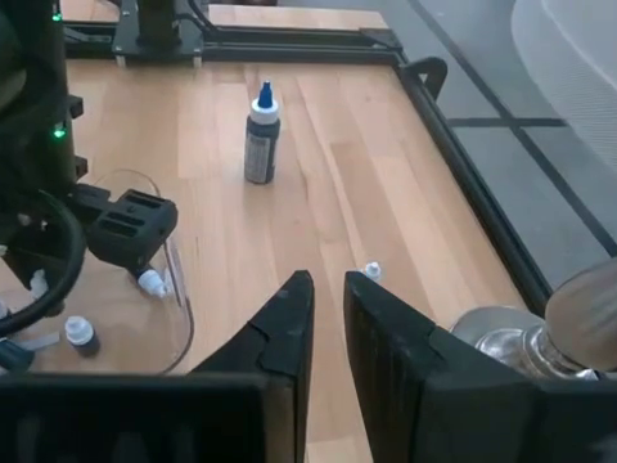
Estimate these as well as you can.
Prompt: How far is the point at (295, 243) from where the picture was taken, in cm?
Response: 42.0

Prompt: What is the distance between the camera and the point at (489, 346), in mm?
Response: 321

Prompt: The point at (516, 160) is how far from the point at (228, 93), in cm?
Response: 182.6

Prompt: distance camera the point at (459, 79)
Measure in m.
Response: 2.403

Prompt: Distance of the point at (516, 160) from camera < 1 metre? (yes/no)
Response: No

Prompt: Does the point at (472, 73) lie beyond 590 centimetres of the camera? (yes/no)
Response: No

